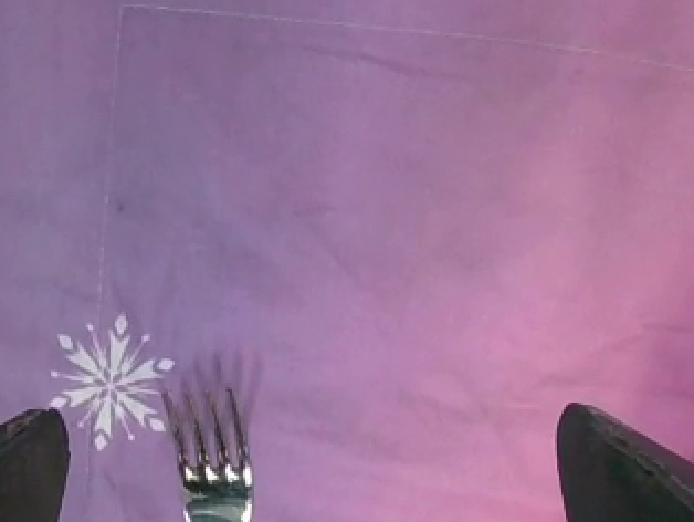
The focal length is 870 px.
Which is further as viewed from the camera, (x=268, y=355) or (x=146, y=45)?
(x=268, y=355)

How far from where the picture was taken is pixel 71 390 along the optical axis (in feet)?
0.878

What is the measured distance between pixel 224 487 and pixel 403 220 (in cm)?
10.5

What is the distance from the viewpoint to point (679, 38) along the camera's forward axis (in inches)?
9.36

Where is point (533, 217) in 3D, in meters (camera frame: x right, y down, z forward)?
(0.053, -0.012, 0.252)

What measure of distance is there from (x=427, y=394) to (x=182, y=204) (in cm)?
9.4

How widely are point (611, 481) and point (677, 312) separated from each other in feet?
0.490

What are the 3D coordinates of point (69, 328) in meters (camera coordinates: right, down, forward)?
(-0.086, 0.021, 0.263)

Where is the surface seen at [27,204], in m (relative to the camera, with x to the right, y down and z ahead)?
(-0.095, -0.017, 0.253)

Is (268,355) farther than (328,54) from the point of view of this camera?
Yes

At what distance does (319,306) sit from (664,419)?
0.369 ft

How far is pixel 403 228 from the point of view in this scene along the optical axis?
25.3 centimetres

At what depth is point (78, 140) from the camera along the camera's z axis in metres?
0.247

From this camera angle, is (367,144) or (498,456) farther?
(498,456)

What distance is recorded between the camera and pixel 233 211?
0.252m

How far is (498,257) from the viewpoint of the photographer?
0.837 feet

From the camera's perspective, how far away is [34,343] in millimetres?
264

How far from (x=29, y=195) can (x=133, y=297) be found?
0.043m

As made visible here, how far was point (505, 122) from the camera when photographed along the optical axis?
0.244 meters

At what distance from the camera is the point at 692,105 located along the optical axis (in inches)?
9.54

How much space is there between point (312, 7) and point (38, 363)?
0.136 metres
